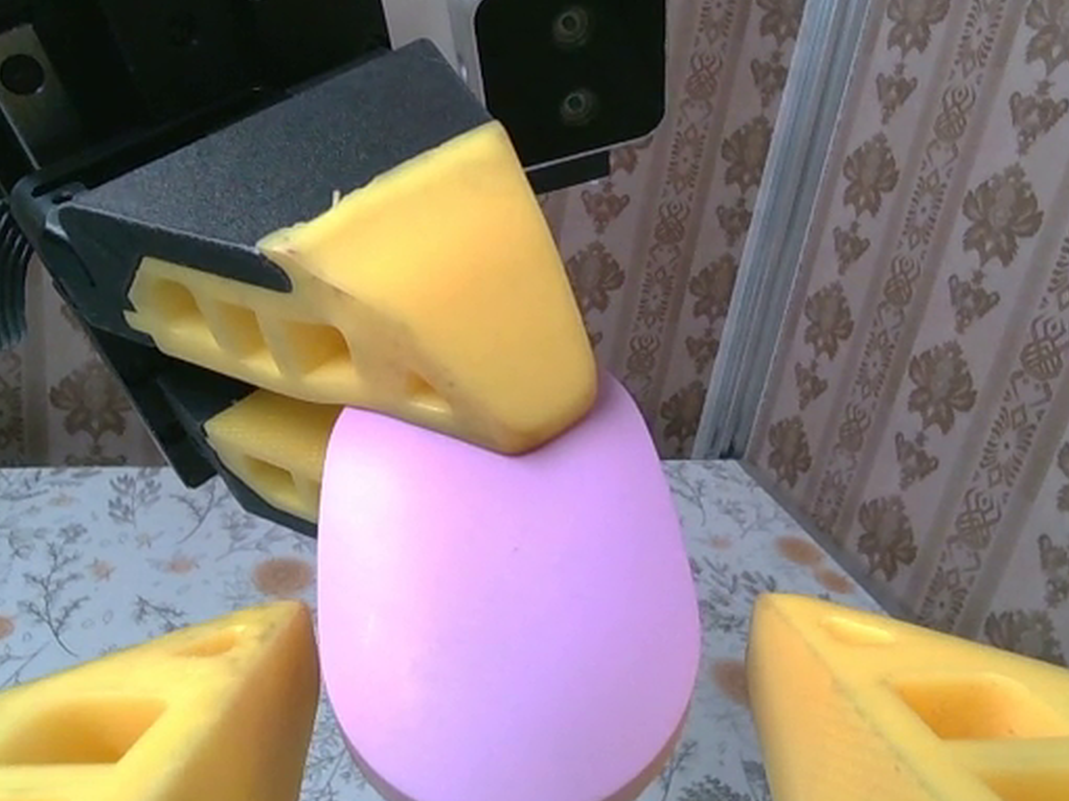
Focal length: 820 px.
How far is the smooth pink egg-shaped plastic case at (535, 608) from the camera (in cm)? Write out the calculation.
Physical span ≈ 3.8 cm
Endpoints: (321, 637), (693, 588)
Span in pixels = √((693 - 321)² + (637 - 588)²) = 375 px
Depth = focal length · physical span / span in pixels = 820 · 3.8 / 375 = 8.3 cm
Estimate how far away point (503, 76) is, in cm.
16.3
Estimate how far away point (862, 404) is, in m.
0.710
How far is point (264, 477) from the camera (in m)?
0.135
